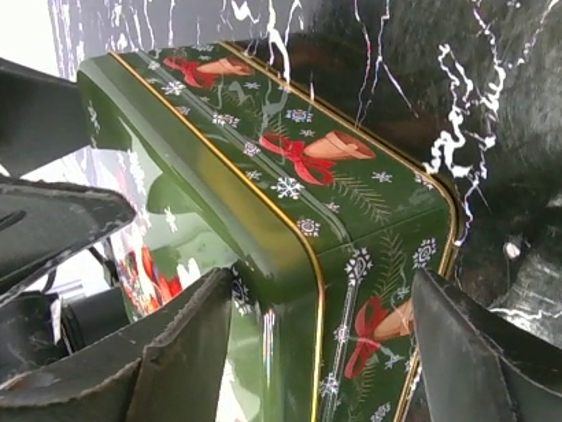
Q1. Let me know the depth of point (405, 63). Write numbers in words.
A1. one hundred sixty-seven millimetres

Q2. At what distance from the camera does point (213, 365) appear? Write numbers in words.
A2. one hundred twenty-six millimetres

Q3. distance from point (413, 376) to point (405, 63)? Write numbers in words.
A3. one hundred thirteen millimetres

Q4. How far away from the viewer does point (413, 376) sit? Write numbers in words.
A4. one hundred ninety-six millimetres

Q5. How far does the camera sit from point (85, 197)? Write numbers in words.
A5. one hundred ninety-seven millimetres

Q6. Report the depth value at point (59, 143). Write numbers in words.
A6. two hundred eighty-four millimetres

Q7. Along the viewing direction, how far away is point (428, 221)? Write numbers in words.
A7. one hundred fifty-five millimetres

